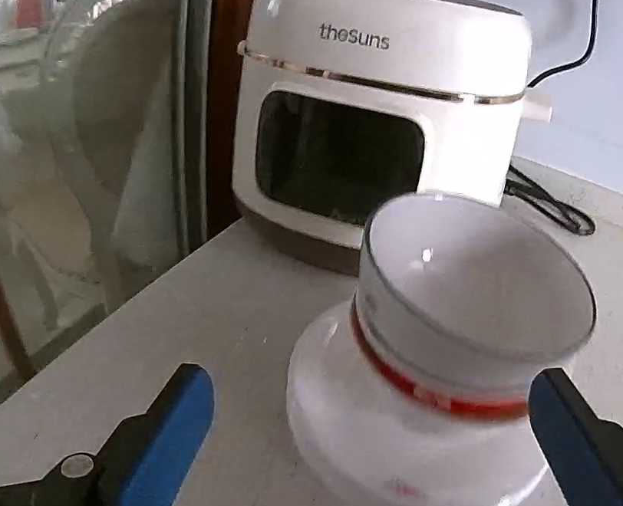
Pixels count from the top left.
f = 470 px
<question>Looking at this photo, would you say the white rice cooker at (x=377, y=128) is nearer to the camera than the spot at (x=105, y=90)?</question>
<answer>Yes.</answer>
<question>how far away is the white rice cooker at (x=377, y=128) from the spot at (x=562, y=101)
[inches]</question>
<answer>Best guess: 13.1 in.</answer>
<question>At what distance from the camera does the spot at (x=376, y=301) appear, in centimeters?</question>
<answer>Maybe 18.1 cm.</answer>
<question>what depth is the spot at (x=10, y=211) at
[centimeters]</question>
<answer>Close to 40.1 cm.</answer>
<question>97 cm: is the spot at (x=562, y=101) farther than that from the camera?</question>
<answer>No.</answer>
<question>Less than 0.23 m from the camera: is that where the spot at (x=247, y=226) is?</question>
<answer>No.</answer>
